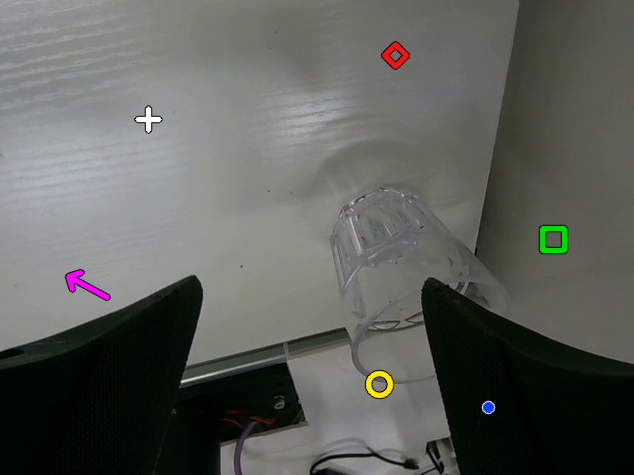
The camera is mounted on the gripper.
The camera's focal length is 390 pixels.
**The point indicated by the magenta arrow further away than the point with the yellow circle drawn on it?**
No.

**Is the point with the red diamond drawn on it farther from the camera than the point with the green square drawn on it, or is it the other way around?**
The point with the green square drawn on it is farther.

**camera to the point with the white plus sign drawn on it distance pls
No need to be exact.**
Depth: 18 cm.

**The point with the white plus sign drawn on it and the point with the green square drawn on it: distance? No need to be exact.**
About 24 cm.

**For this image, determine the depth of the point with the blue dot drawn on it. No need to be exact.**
Approximately 9 cm.

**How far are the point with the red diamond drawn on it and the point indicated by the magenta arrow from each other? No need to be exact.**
Straight line: 22 cm.

